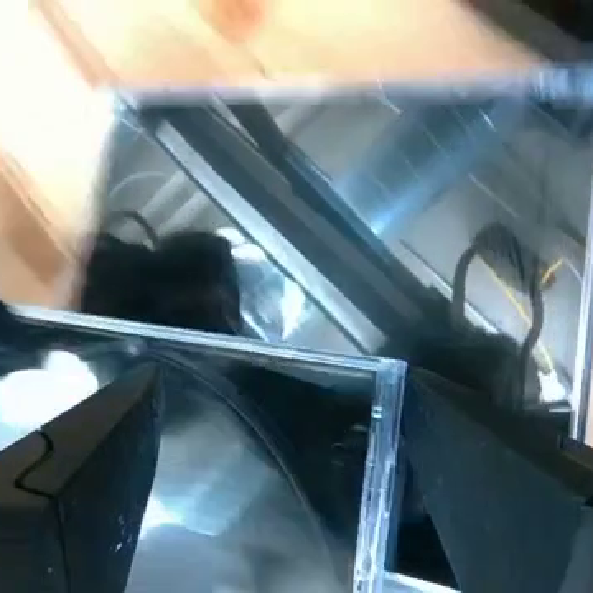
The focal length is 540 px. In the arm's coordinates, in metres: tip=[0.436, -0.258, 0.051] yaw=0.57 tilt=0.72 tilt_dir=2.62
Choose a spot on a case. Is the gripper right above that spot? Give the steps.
Case: at (373, 410)
Going straight down, the gripper lands at: (318, 403)
Gap right in the picture ≈ 0.013 m
Gap up in the picture ≈ -0.002 m
Picture right, in the arm's axes = (cos(yaw), sin(yaw)) = (cos(0.57), sin(0.57)) = (0.842, 0.540)
Picture up, in the arm's axes = (-sin(yaw), cos(yaw)) = (-0.540, 0.842)
Move = gap right × picture right + gap up × picture up = 0.013 × (0.842, 0.540) + (-0.002) × (-0.540, 0.842) = (0.012, 0.005) m
Goal = tip + move = (0.436, -0.258) + (0.012, 0.005) = (0.448, -0.253) m
Length of the move = √(0.012² + 0.005²) = 0.013 m
Lined up (within 0.02 m)? 0.013 < 0.02, so yes
